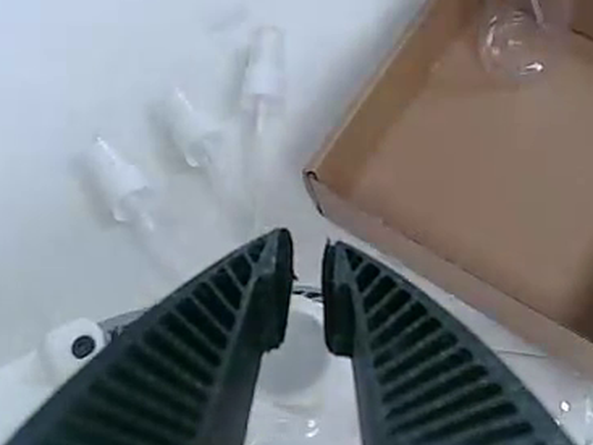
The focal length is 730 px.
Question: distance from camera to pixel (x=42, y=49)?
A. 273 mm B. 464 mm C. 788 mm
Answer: B. 464 mm

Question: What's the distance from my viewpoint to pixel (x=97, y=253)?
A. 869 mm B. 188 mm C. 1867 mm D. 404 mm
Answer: D. 404 mm

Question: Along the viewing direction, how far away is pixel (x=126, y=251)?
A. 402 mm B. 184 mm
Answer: A. 402 mm

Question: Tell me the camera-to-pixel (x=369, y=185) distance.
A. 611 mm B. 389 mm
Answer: B. 389 mm

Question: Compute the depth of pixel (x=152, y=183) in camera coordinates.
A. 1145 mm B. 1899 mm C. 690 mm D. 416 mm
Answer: D. 416 mm

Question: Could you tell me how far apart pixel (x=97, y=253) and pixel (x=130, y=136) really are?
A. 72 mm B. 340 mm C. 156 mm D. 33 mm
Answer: A. 72 mm

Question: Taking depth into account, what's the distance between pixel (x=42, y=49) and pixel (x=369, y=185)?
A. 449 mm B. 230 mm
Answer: B. 230 mm

